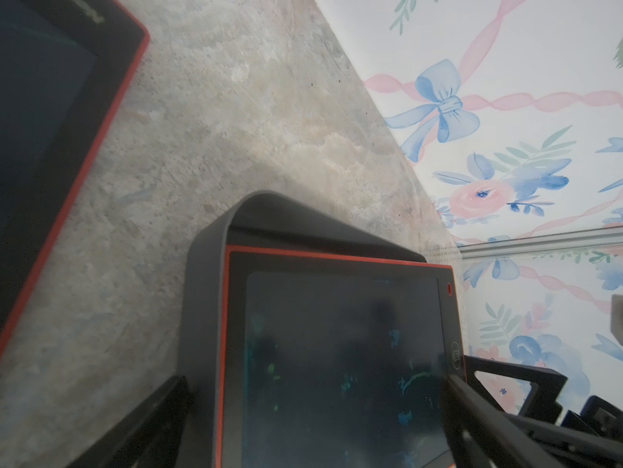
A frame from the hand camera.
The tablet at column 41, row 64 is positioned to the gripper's left.
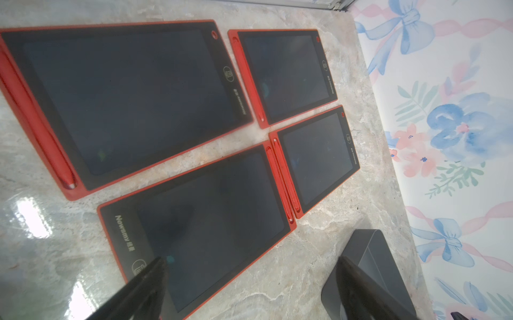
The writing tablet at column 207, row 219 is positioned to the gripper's left.
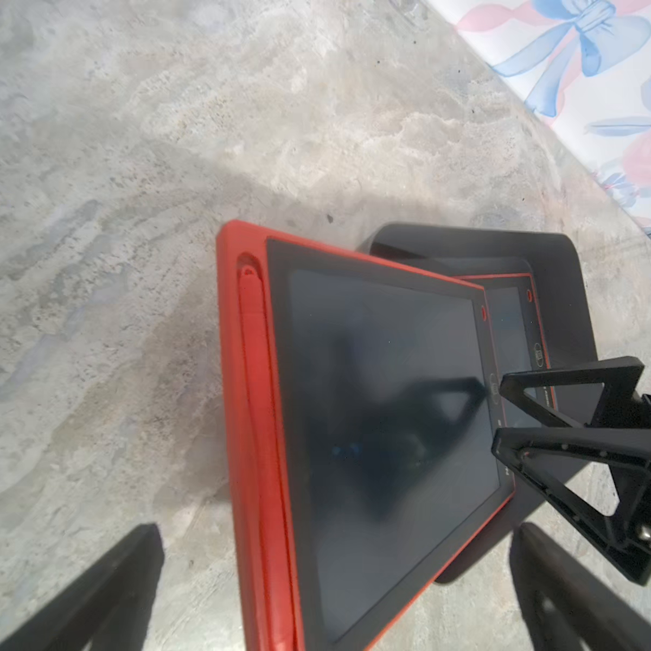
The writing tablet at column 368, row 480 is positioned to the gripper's right.
